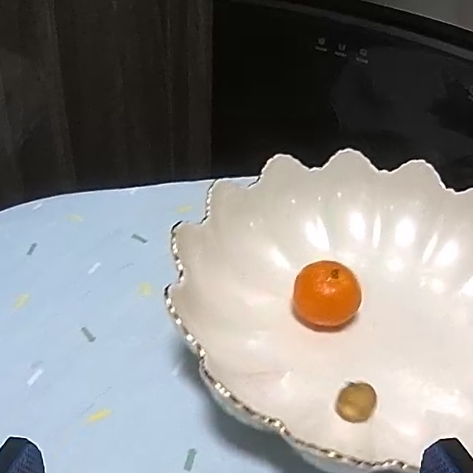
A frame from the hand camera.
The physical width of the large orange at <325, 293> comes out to 47 millimetres.
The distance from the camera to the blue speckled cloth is 342 millimetres.
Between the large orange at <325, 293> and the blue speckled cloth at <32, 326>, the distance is 208 millimetres.
